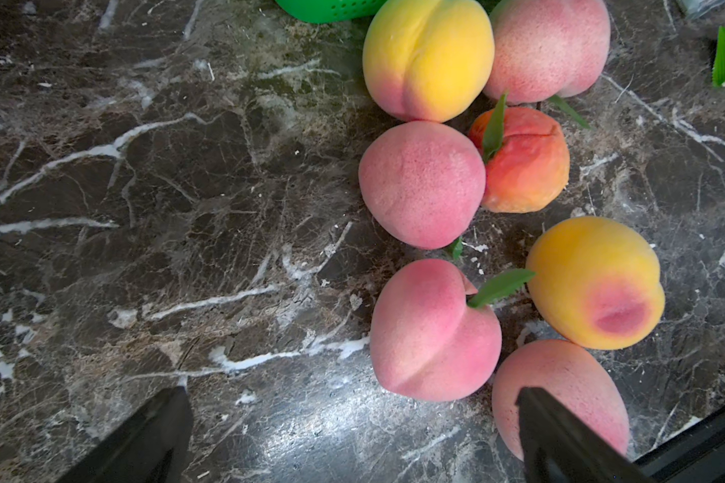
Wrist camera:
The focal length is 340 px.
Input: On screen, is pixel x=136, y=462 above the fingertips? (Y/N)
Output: N
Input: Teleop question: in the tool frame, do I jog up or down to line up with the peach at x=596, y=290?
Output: down
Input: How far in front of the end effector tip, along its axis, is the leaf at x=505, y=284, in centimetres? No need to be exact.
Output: about 9 cm
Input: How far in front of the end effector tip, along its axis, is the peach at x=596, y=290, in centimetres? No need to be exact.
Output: about 10 cm
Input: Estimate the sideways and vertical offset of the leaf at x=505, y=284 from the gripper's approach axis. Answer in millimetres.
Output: 87 mm to the right / 34 mm down
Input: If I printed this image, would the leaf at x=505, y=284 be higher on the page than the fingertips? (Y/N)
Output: Y
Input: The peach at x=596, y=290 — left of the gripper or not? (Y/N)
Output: N
